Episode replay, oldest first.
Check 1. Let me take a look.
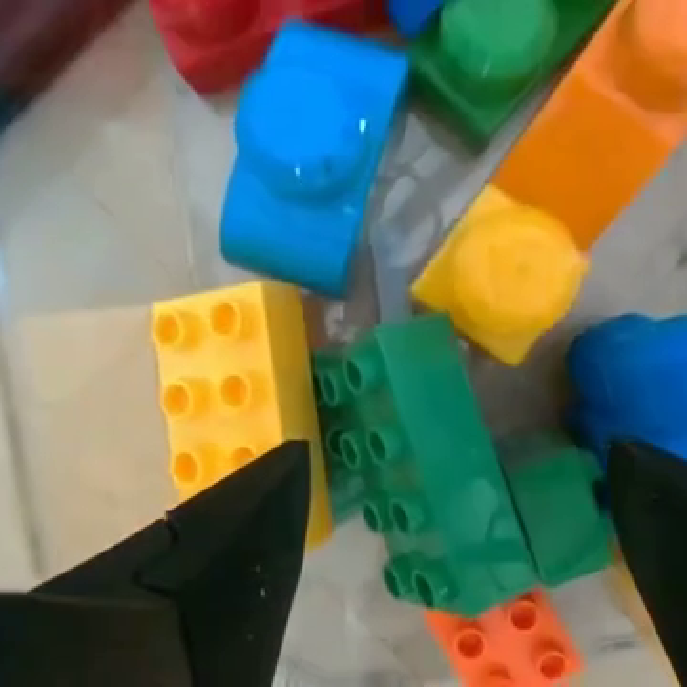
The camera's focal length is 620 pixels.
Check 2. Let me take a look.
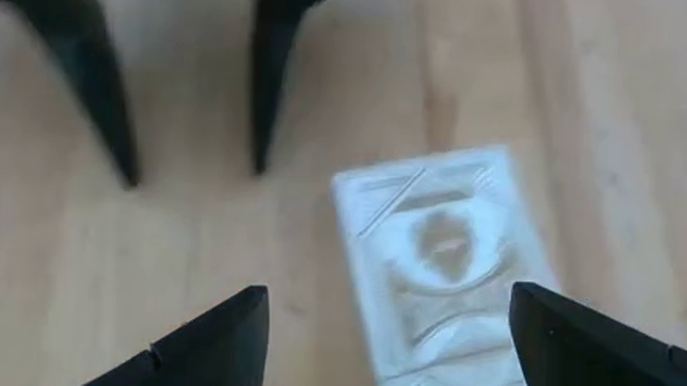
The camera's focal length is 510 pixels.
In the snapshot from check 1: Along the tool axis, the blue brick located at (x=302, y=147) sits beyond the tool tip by 3.8 cm.
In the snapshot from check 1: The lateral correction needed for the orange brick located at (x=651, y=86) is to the right.
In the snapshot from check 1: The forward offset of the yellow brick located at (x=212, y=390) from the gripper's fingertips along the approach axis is 3.5 cm.
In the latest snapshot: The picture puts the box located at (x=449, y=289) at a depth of 17.0 cm.
